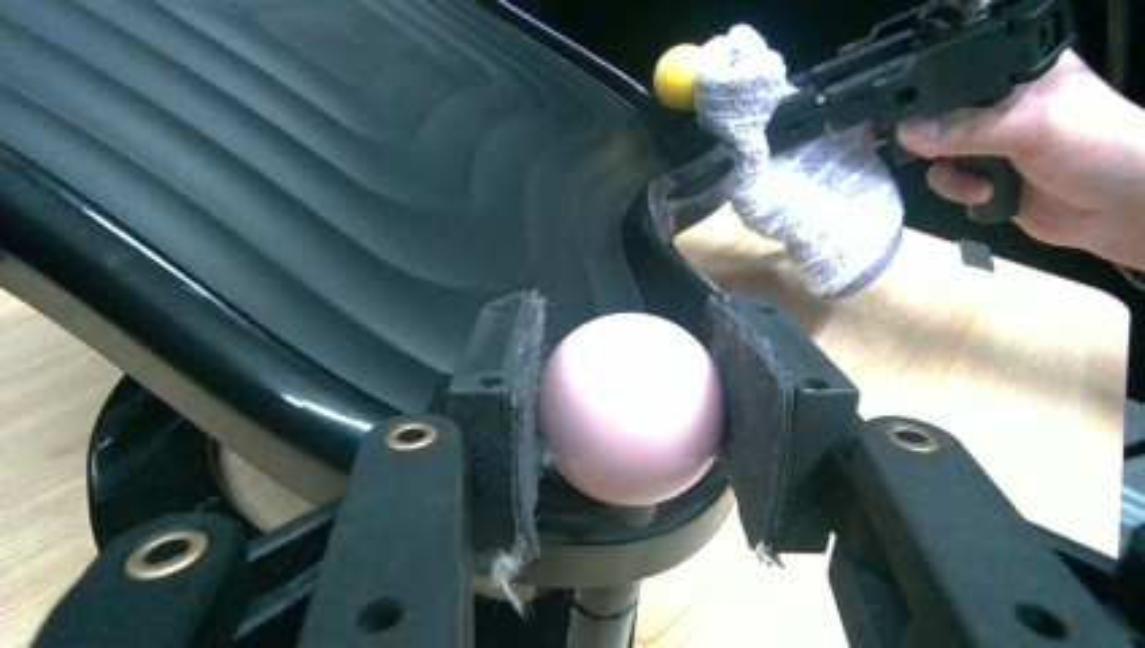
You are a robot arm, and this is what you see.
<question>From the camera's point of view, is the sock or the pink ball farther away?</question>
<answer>The sock.</answer>
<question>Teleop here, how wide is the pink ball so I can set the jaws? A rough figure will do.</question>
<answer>1 inch.</answer>
